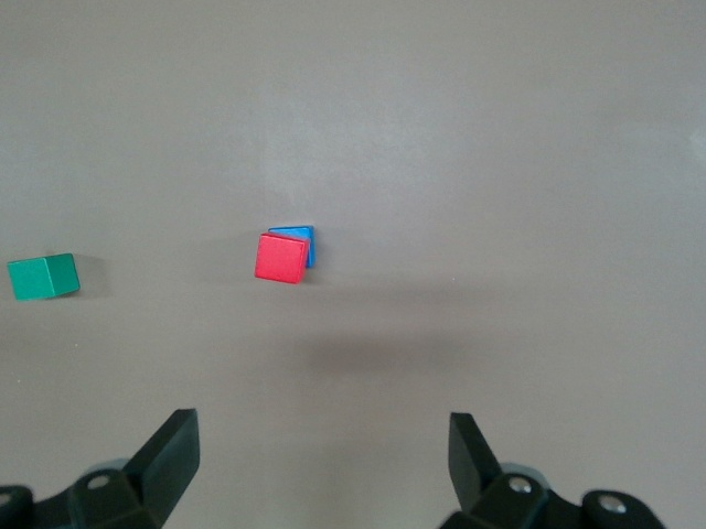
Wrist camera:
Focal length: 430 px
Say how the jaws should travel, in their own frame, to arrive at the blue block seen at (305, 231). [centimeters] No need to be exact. left by 5 cm, up by 6 cm, forward by 36 cm
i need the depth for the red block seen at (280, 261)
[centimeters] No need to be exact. 46 cm
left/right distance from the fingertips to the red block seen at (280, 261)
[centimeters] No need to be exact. left by 7 cm
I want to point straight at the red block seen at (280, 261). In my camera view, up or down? up
